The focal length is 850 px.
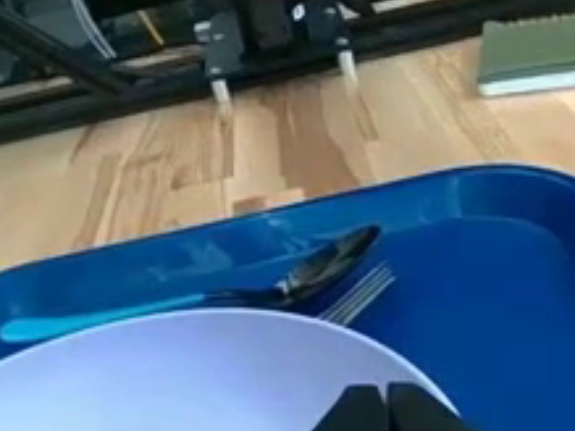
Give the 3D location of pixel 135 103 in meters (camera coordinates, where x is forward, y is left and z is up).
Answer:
(0.738, 0.129, 0.094)

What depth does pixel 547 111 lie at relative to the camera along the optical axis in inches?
21.65

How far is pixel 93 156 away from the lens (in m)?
0.668

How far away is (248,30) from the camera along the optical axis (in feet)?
2.360

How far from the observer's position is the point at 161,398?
0.993 ft

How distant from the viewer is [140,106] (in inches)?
29.09

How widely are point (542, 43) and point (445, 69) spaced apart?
7.4cm

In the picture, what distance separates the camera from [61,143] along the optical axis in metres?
0.712

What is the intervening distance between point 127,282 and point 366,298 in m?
0.149

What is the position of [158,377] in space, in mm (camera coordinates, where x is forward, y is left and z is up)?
(301, 45, -57)

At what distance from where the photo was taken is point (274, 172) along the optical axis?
561 millimetres

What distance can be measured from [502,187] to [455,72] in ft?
0.766

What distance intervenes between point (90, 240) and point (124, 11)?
0.624 metres

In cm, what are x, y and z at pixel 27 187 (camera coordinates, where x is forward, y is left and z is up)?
(63.5, 19.1, 1.9)

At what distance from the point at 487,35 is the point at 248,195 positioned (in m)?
0.267

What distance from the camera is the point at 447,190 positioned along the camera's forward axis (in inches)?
17.63

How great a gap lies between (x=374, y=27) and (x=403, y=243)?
0.362 m

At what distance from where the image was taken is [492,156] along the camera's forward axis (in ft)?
1.683
